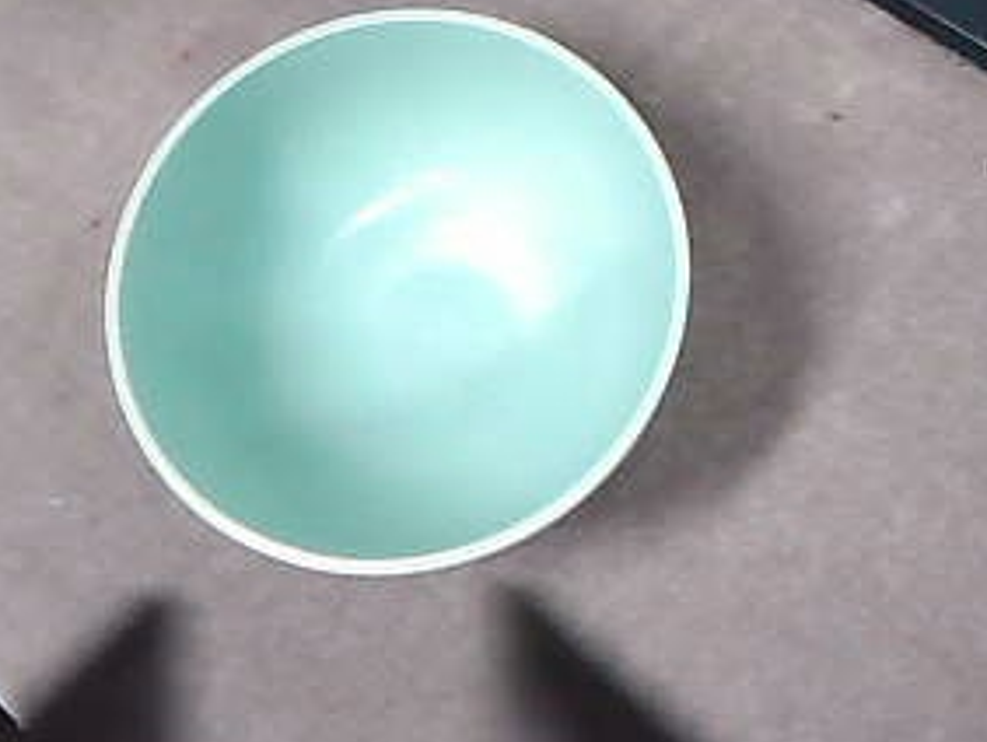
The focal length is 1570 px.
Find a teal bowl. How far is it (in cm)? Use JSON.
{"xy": [397, 281], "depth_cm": 37.5}
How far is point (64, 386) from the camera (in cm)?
38.9
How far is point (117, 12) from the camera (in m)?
0.42
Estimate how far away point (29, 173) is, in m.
0.41
